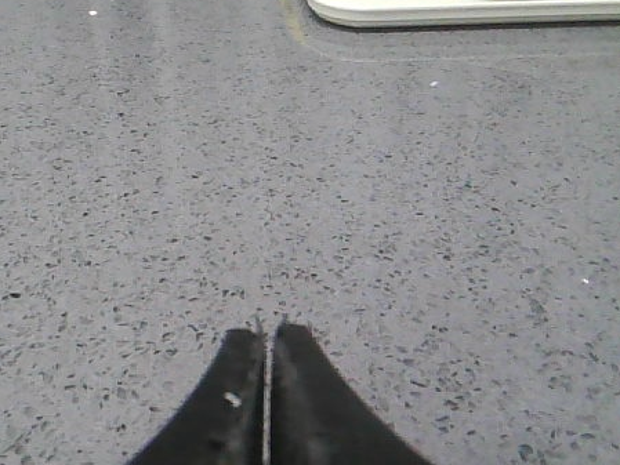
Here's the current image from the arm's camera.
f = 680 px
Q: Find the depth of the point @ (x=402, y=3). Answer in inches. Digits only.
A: 16.6
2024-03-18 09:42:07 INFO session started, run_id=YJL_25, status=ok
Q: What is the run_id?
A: YJL_25
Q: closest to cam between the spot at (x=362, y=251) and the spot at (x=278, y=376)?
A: spot at (x=278, y=376)
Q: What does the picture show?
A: A speckled grey surface with the dark tip of a gripper at the bottom and the edge of a cream-white object at the top.
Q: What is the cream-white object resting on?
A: It is on the speckled grey surface.
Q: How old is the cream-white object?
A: The photo can't show how old it is.
